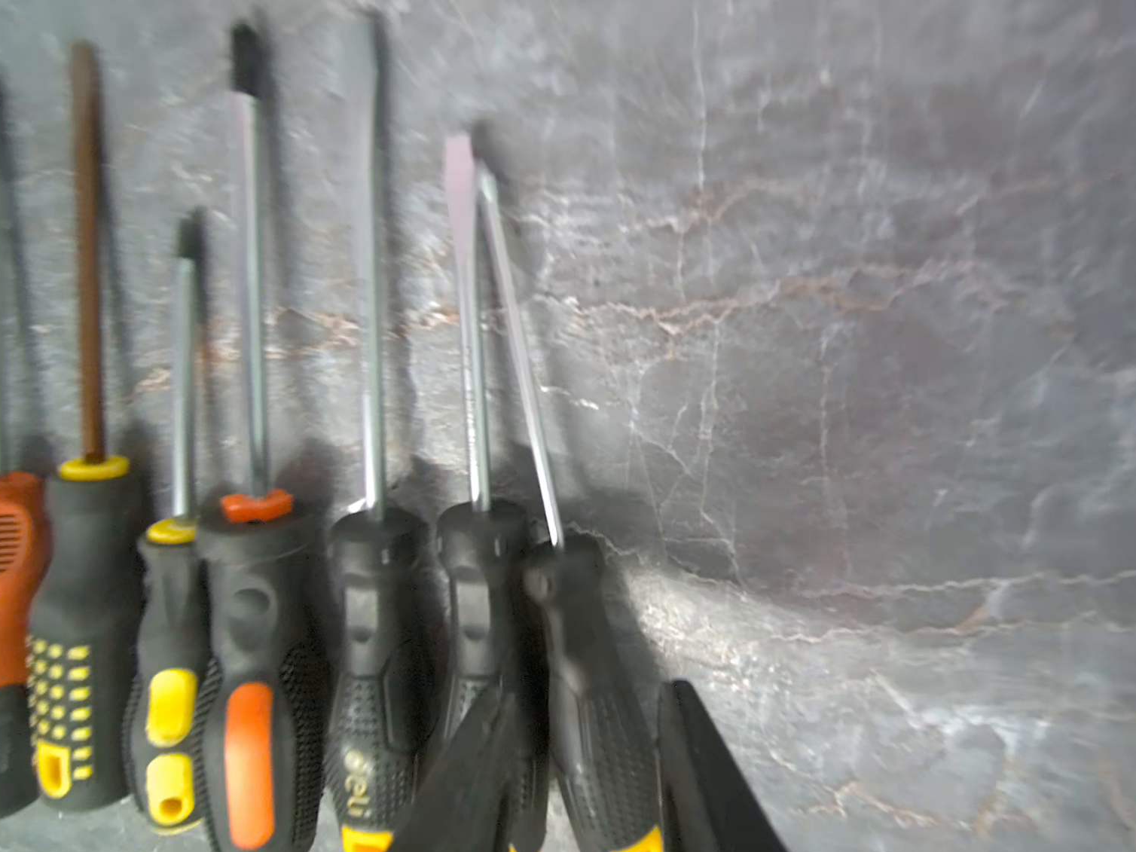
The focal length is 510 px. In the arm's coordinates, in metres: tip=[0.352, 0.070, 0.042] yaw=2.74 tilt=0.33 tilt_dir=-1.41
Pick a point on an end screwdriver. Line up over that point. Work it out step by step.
End screwdriver: at (574, 612)
Going straight down, the gripper lands at: (599, 665)
Offset right in the picture: about -0.006 m
Offset up in the picture: about 0.011 m
Picture right, in the arm's axes = (cos(yaw), sin(yaw)) = (cos(2.74), sin(2.74)) = (-0.920, 0.391)
Picture up, in the arm's axes = (-sin(yaw), cos(yaw)) = (-0.391, -0.920)
Move = offset right * picture right + offset up * picture up = -0.006 * (-0.920, 0.391) + 0.011 * (-0.391, -0.920) = (0.001, -0.012) m
Goal = tip + move = (0.352, 0.070) + (0.001, -0.012) = (0.353, 0.058) m
Length of the move = sqrt(0.001^2 + (-0.012)^2) = 0.012 m
Lined up before moving (within 0.02 m)? 0.012 < 0.02, so yes
